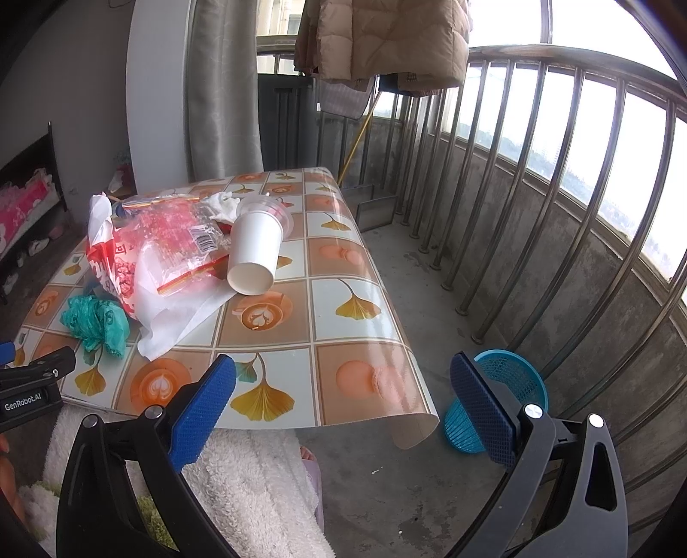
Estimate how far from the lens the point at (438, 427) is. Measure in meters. 0.633 meters.
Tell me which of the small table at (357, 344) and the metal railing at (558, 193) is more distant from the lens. The metal railing.
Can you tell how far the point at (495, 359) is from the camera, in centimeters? 58.8 centimeters.
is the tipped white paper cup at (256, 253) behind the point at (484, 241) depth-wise No.
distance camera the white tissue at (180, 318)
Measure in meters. 0.242 meters.
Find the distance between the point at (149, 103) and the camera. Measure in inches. 26.3 inches.
